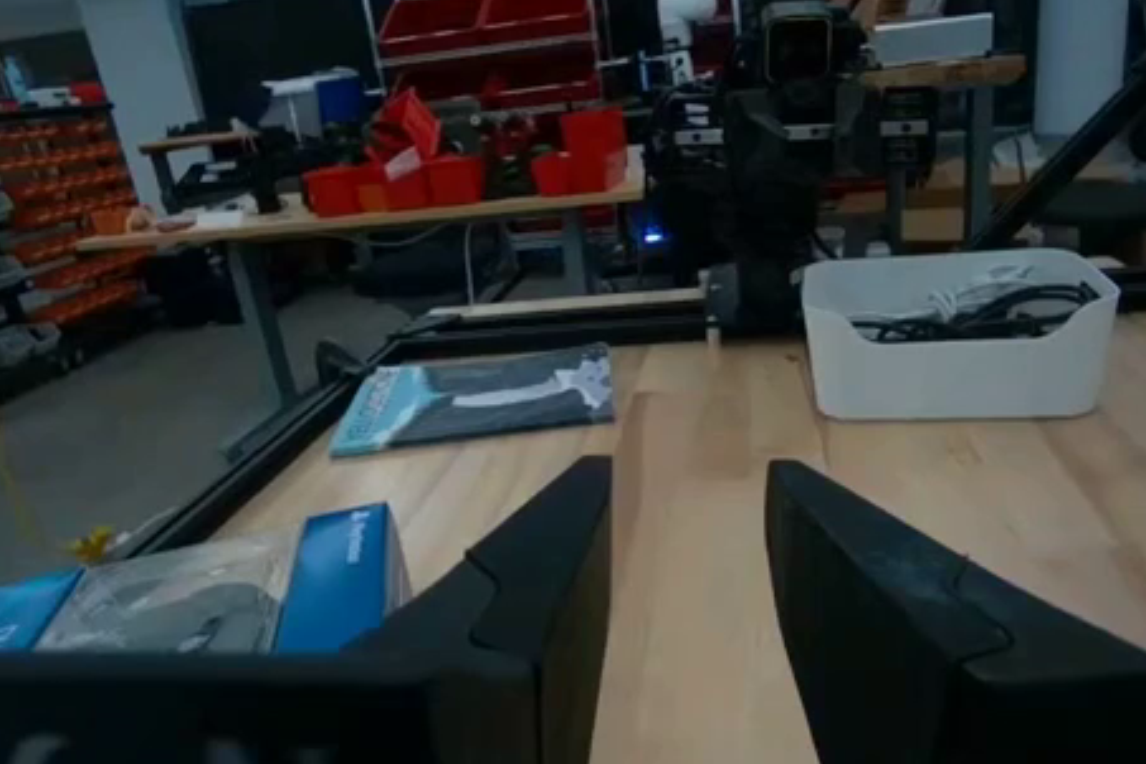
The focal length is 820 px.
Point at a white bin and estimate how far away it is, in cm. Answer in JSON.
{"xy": [1013, 378], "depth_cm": 52.7}
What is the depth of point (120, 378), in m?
4.317
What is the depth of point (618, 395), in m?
0.673
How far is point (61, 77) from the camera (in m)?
5.191
